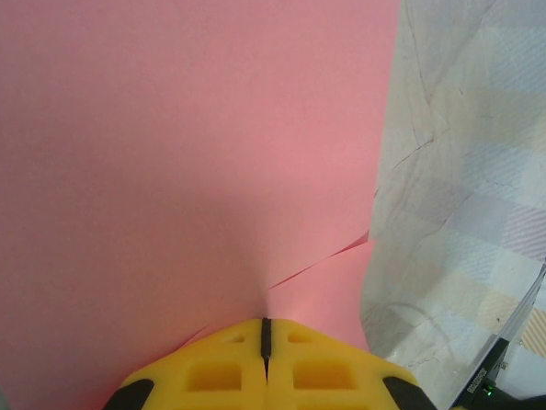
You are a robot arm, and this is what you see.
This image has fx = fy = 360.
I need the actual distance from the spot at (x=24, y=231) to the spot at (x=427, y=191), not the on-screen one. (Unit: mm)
About 135 mm.
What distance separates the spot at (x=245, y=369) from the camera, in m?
About 0.07 m.
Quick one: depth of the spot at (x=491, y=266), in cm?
About 28 cm.
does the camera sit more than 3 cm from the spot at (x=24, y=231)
Yep.
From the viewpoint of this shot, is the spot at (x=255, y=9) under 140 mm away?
Yep.
